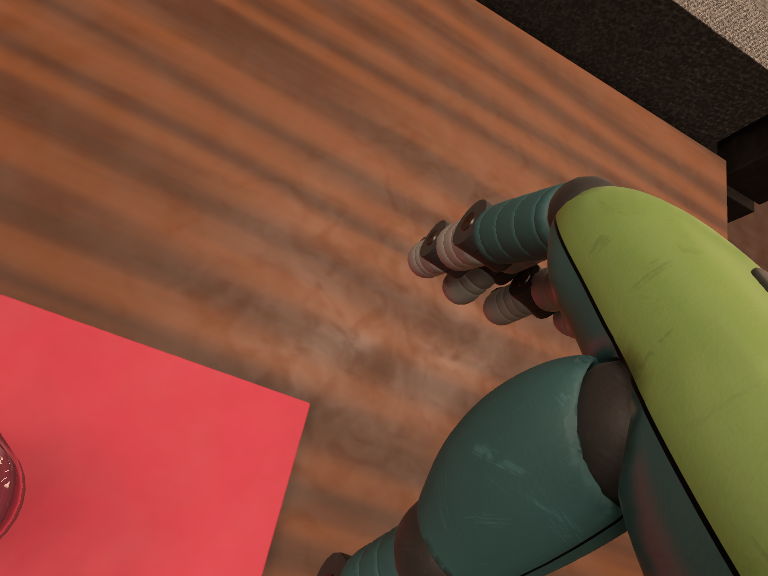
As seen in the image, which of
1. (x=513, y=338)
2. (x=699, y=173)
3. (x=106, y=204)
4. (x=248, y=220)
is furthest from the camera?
(x=699, y=173)

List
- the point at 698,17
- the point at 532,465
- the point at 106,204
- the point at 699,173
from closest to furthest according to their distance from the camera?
1. the point at 532,465
2. the point at 106,204
3. the point at 699,173
4. the point at 698,17

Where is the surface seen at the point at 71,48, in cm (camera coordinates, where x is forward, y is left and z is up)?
(45.9, 22.7, 17.4)

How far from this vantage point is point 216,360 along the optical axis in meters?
0.438

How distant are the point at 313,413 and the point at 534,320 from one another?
234mm

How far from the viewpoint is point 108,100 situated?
1.508 ft

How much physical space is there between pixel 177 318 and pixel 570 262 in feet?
1.193

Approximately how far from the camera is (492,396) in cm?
10.7

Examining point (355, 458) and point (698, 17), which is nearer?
point (355, 458)

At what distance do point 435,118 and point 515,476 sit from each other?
54.0cm

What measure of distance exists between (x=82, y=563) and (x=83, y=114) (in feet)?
0.971

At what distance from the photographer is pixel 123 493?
1.236ft

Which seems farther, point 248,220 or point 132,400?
point 248,220

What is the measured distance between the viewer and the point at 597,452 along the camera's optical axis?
0.092 m

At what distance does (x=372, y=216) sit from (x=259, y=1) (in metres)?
0.213

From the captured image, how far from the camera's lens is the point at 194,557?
38.3 centimetres

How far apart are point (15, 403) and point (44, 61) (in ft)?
0.795

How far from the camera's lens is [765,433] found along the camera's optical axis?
0.074m

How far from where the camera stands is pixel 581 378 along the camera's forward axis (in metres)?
0.097

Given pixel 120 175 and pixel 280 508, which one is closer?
pixel 280 508

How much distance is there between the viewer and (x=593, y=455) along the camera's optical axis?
9.3 cm

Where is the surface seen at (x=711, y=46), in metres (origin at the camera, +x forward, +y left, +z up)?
(1.115, -0.577, 0.426)

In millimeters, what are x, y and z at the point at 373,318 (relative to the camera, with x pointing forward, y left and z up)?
(505, 8, -24)
